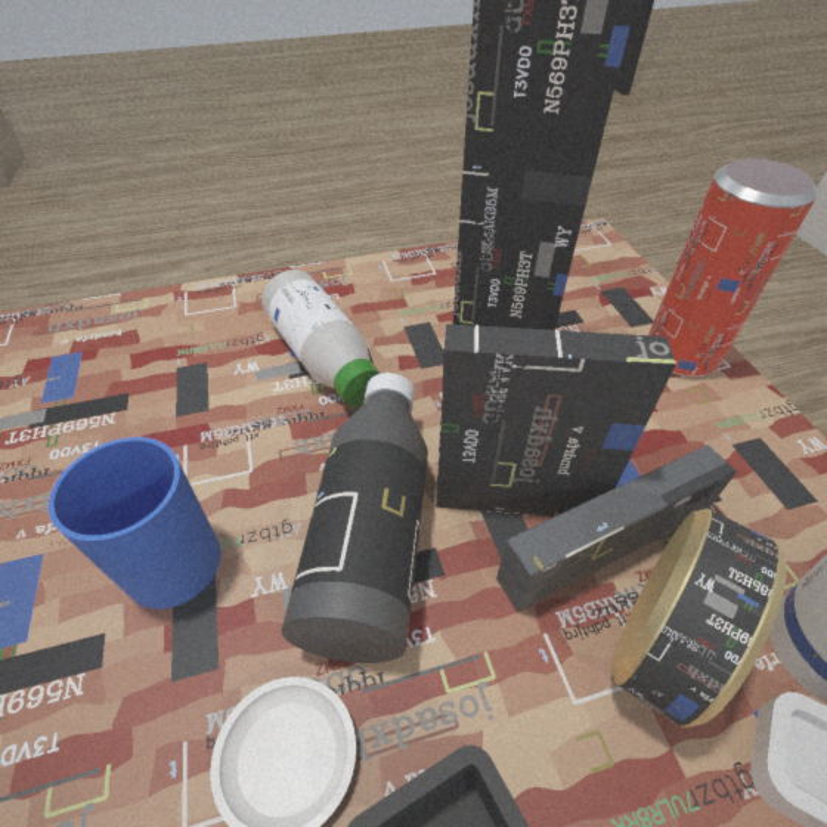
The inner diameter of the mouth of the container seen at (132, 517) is 4.9 centimeters.
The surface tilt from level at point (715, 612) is 27°.
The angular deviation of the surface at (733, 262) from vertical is 0°.
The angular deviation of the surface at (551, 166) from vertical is 0°.
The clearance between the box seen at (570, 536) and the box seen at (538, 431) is 0.4 centimeters.
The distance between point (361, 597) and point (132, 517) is 14.2 centimeters.
